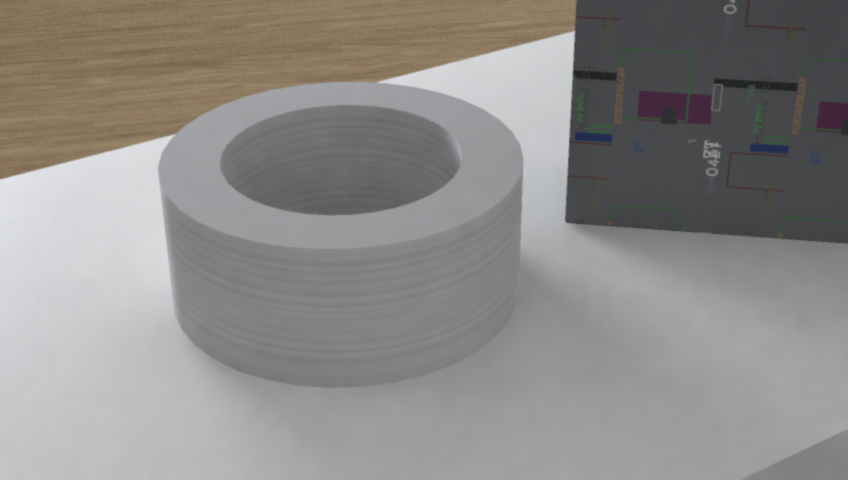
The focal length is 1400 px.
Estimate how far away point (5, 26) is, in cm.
348.0
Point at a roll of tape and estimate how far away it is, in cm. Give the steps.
Pixel: (343, 268)
Edges: (165, 235), (520, 235)
Span in pixels = 520 - 165 = 355 px
Actual span ≈ 10.9 cm
Depth = focal length · actual span / span in pixels = 1400 · 10.9 / 355 = 43.0 cm
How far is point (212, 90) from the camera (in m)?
3.141
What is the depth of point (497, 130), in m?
0.456
